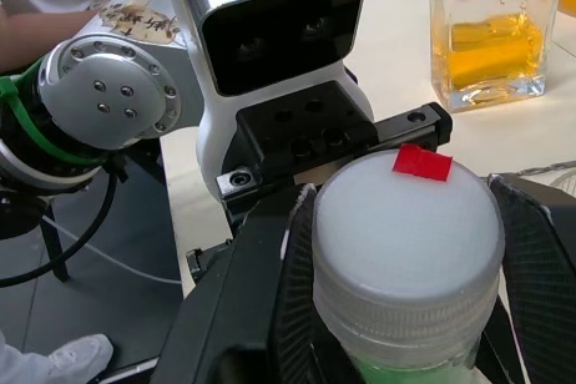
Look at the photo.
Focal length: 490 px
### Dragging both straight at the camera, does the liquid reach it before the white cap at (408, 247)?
No

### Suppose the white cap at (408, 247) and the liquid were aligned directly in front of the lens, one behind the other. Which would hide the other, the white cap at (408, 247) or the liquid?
The white cap

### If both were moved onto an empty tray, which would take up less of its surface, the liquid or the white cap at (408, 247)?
The white cap

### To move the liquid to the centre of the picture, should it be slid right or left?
Left

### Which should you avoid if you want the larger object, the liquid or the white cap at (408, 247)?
The white cap

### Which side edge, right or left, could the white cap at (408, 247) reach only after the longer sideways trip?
Left

